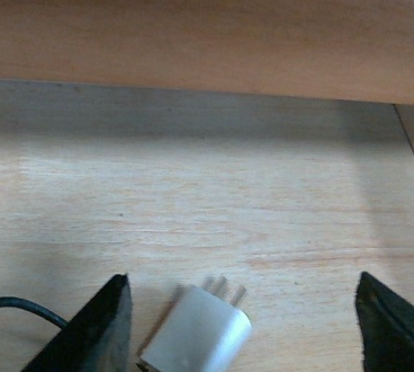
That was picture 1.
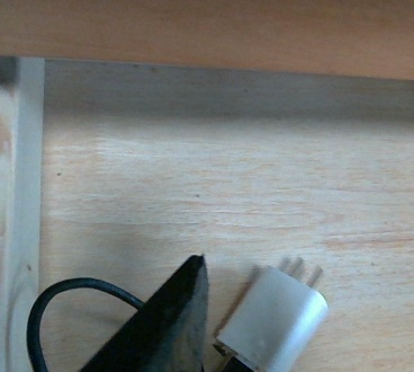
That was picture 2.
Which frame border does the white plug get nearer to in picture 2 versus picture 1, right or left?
Right
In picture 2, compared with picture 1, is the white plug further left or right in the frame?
Right
